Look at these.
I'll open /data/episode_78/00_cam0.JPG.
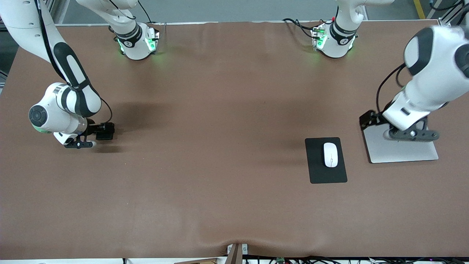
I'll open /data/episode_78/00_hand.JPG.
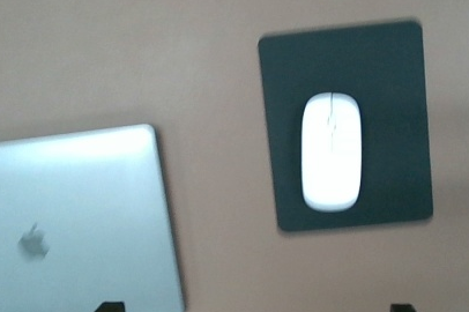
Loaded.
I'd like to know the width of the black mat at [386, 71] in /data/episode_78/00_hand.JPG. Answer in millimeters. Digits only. 163
